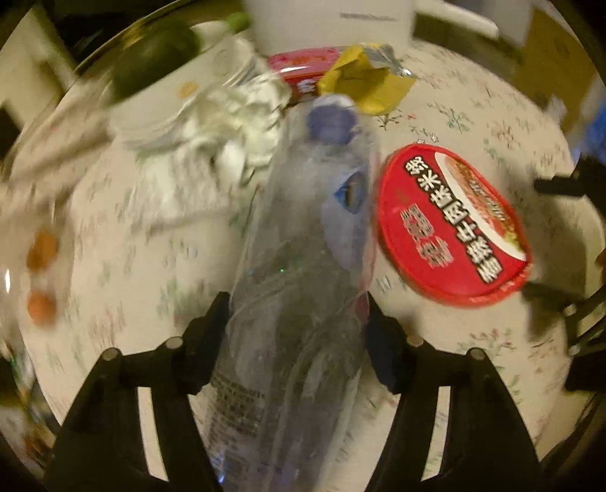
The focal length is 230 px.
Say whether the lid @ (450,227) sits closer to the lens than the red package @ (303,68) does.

Yes

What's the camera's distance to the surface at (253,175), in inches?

The camera is separated from the surface at (253,175) by 6.9 in.

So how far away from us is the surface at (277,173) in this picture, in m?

The depth of the surface at (277,173) is 0.122 m.

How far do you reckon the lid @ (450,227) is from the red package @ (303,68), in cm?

The distance separating the lid @ (450,227) and the red package @ (303,68) is roughly 16.6 cm.

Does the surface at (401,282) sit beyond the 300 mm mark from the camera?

No

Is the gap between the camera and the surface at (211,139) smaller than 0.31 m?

Yes

